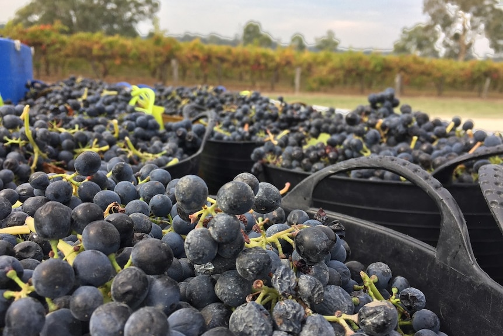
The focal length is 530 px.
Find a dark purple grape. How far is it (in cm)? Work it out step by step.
Position in the image: (130, 287)
Edge pixels: (125, 302), (136, 267)
Size in pixels = sqrt((136 - 125)^2 + (302 - 267)^2) = 37 px
Physical size ≈ 1.4 cm
Distance = focal length * physical size / size in pixels = 530 * 1.4 / 37 = 20.1 cm
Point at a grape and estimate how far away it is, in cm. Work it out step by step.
Position in the image: (334, 301)
Edge pixels: (313, 305), (352, 300)
Size in pixels = sqrt((352 - 313)^2 + (305 - 300)^2) = 39 px
Physical size ≈ 1.7 cm
Distance = focal length * physical size / size in pixels = 530 * 1.7 / 39 = 23.1 cm
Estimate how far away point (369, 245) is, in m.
0.311
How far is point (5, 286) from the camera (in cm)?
20.7
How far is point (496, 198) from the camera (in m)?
0.264
